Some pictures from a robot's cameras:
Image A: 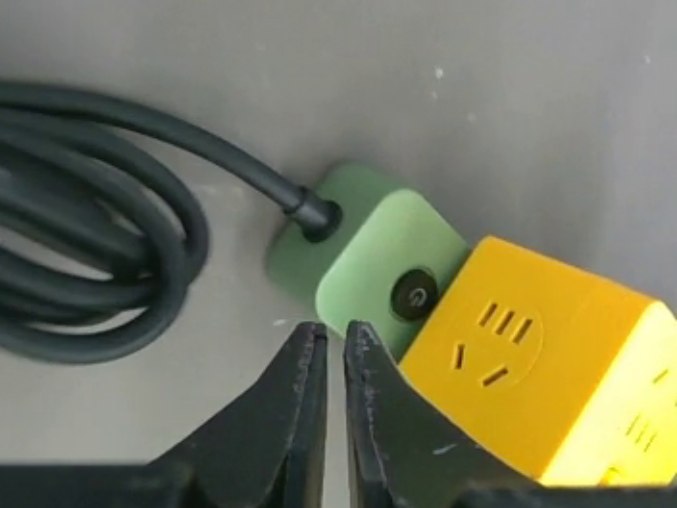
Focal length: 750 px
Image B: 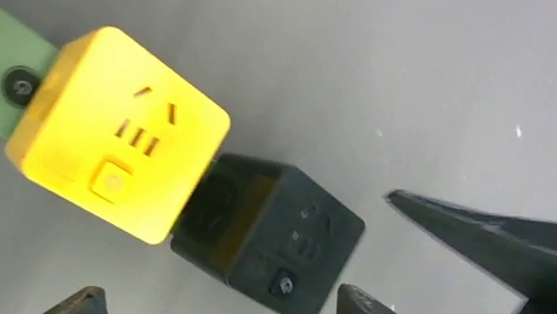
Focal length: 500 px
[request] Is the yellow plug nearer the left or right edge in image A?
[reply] right
